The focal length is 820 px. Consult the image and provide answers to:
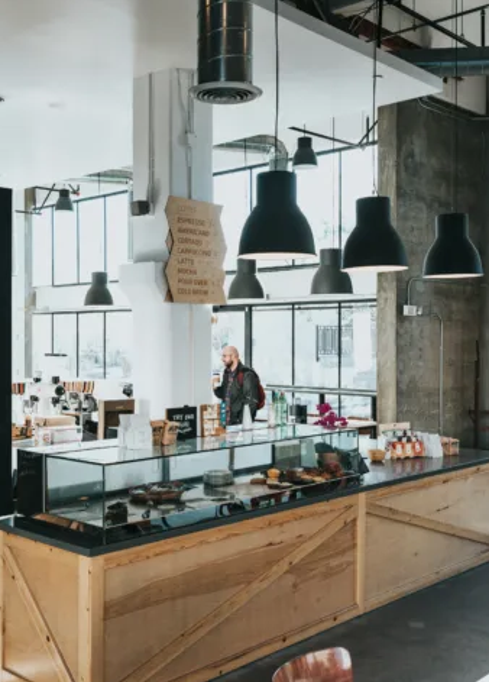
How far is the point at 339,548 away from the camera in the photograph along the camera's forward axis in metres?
5.45

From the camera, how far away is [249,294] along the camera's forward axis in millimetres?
11481

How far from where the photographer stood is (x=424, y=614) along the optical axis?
18.7 feet

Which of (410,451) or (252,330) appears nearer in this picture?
(410,451)

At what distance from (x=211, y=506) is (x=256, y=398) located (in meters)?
3.19

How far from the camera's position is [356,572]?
5.62m

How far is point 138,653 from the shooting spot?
4118mm

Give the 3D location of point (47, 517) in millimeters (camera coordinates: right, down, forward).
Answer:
(-1048, 936, 4261)

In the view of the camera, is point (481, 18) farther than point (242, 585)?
Yes

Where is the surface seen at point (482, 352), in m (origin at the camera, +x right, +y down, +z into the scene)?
(3.45, 0.18, 11.95)

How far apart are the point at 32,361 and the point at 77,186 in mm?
3972

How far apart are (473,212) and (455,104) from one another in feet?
4.89

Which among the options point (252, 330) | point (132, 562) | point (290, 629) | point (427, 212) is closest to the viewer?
point (132, 562)

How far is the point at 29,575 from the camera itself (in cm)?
426

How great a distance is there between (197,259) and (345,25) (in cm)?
365

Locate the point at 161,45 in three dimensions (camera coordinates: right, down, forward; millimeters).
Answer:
(-585, -2056, 5940)

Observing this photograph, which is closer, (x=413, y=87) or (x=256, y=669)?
(x=256, y=669)

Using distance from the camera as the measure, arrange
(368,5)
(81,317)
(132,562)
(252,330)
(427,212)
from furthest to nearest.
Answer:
(81,317)
(252,330)
(427,212)
(368,5)
(132,562)

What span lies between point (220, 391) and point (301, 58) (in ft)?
9.89

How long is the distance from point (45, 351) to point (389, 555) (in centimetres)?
1377

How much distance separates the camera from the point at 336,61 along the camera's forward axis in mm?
6335

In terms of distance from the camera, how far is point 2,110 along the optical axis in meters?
7.83

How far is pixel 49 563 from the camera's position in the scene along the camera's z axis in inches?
163
